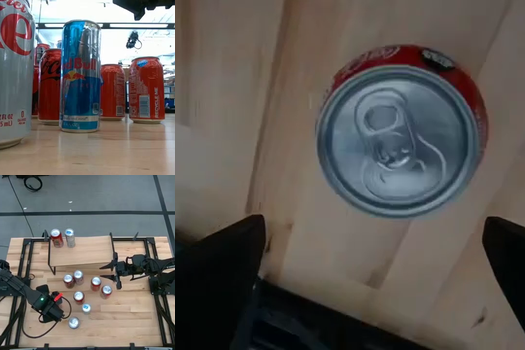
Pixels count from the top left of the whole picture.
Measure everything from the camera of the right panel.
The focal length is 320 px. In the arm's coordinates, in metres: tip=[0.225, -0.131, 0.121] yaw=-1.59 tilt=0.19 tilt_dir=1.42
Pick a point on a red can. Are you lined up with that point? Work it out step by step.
Red can: at (401, 129)
Spot straight below the gripper: (379, 222)
Error right in the picture ≈ 0.007 m
Error up in the picture ≈ 0.035 m
Picture right, in the arm's axes = (cos(yaw), sin(yaw)) = (cos(-1.59), sin(-1.59)) = (-0.019, -1.000)
Picture up, in the arm's axes = (-sin(yaw), cos(yaw)) = (1.000, -0.019)
Move = error right · picture right + error up · picture up = 0.007 · (-0.019, -1.000) + 0.035 · (1.000, -0.019) = (0.035, -0.008) m
New position = tip + move = (0.225, -0.131) + (0.035, -0.008) = (0.260, -0.139) m
Length of the move = √(0.035² + (-0.008)²) = 0.036 m
Lined up (within 0.02 m)? 0.036 ≥ 0.02, so no
